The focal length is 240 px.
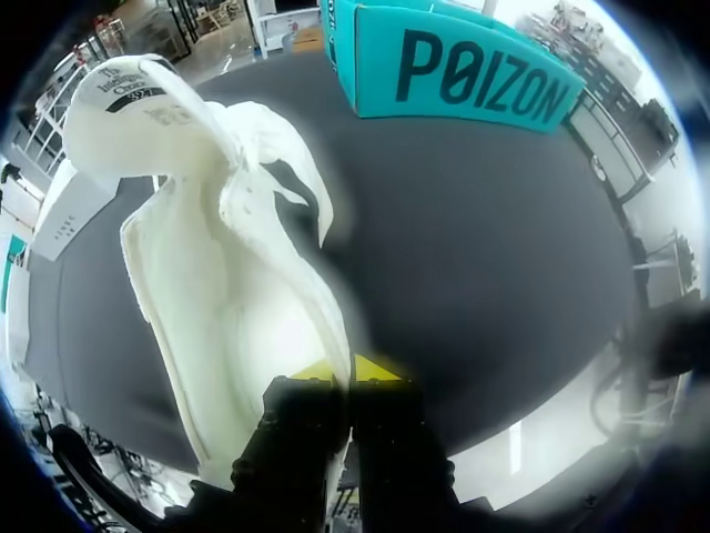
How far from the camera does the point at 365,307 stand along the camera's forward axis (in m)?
0.190

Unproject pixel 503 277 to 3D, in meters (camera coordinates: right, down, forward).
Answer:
(0.153, 0.009, 0.195)

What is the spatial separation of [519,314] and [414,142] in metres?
0.224

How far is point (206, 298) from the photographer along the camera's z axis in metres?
0.163

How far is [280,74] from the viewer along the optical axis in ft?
1.012

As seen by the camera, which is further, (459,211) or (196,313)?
(459,211)

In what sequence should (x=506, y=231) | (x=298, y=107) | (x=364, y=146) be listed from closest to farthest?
(x=506, y=231) < (x=364, y=146) < (x=298, y=107)

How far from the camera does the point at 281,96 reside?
0.282m

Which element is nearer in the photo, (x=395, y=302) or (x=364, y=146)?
(x=395, y=302)

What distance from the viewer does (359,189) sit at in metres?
0.223

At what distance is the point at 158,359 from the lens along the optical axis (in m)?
0.174

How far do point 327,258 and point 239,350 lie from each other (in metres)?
0.108

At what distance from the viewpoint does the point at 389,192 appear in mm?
222

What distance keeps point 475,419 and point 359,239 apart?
0.656ft

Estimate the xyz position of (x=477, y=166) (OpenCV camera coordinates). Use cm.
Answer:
(15.8, -12.4, 23.5)

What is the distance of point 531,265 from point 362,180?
0.678 ft

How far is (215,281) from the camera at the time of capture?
163 millimetres
